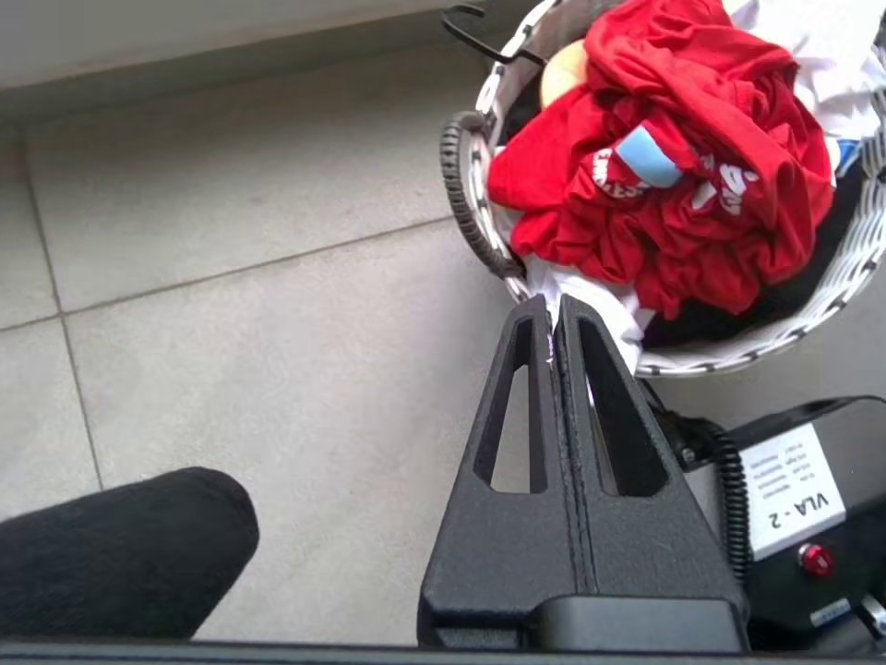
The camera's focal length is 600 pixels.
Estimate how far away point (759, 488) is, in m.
0.538
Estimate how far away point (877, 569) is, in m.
0.552
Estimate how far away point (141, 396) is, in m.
0.716
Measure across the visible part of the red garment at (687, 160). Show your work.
Actual size ≈ 22.8 cm
Endpoints: (600, 279), (773, 44)
Size in the image = √((773 - 600)² + (279 - 44)²) = 292 px
